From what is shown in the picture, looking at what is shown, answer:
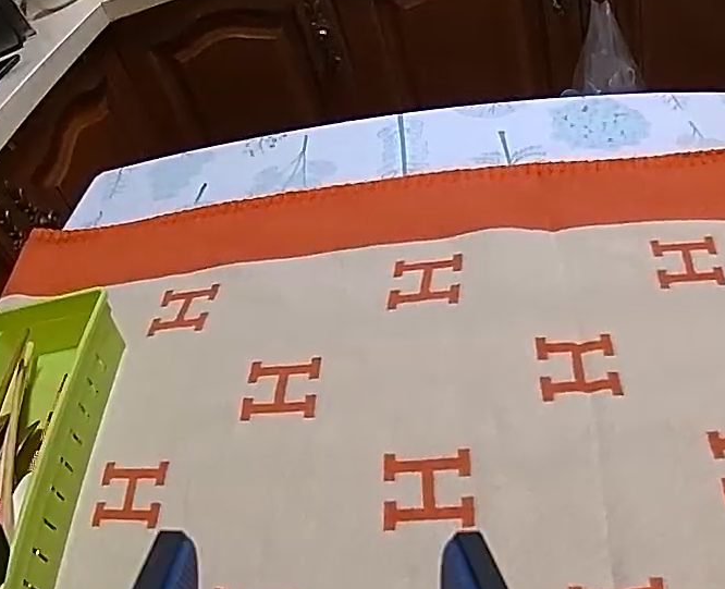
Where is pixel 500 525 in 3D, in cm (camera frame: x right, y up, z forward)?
(6.8, -10.9, 30.3)

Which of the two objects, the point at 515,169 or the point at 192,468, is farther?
the point at 515,169

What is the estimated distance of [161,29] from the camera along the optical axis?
0.971 meters

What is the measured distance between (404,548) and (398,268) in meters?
0.201

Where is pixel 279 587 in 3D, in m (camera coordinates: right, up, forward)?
(-0.040, -0.143, 0.303)

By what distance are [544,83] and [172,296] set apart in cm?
76.1

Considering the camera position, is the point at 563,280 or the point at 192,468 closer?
the point at 192,468

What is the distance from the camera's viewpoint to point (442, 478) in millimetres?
329

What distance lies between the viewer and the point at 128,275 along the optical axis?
1.703ft

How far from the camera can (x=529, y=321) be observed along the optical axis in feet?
1.284

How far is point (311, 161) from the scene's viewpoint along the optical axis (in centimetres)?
58.9

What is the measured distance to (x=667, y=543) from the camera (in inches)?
10.79

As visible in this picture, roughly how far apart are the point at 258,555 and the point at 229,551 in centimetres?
1.7

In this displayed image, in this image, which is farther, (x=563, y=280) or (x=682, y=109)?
(x=682, y=109)

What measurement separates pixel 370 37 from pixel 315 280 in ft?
2.120

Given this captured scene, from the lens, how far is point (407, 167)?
1.794 feet

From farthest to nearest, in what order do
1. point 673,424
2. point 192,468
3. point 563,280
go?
point 563,280 → point 192,468 → point 673,424

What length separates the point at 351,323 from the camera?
1.386ft

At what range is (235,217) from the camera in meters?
0.540

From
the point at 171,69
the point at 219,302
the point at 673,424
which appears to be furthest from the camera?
the point at 171,69

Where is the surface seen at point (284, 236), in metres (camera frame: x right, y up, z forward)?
(-0.058, 0.044, 0.503)

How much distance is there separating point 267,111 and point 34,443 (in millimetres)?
780

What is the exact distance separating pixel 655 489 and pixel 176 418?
28.0 cm
